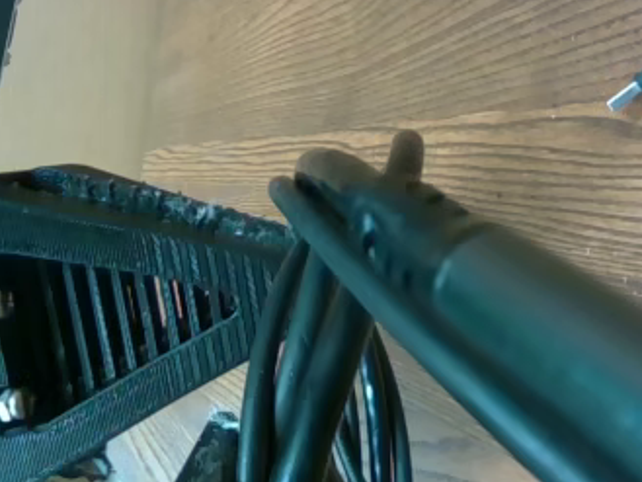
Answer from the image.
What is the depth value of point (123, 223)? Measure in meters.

It's roughly 0.124 meters from the lens.

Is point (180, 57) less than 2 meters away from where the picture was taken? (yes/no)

Yes.

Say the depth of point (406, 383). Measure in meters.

I'd estimate 0.367 meters.

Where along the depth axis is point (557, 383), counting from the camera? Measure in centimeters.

Roughly 5.0 centimeters from the viewpoint.

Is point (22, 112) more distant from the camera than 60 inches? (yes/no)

No.

